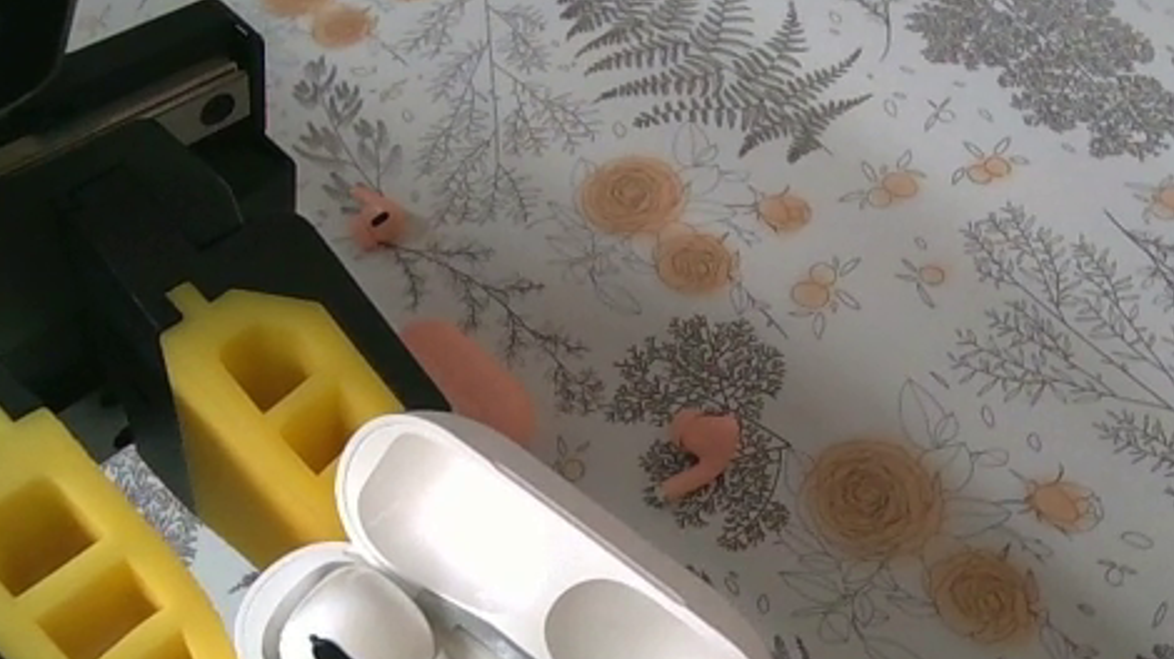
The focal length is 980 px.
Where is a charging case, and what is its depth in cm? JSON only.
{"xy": [450, 507], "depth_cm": 11.5}
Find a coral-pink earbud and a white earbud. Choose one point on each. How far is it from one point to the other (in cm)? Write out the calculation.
Coral-pink earbud: pixel (710, 435), depth ≈ 29.7 cm
White earbud: pixel (360, 657), depth ≈ 10.5 cm
Difference in the image plane ≈ 5.4 cm
Depth difference = 29.7 − 10.5 = 19.2 cm
Total distance = √(difference in the image plane² + depth difference²) = √(5.4² + 19.2²) = 19.9 cm
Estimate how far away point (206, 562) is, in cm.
30.0
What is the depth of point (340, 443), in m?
0.131
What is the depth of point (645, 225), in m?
0.360
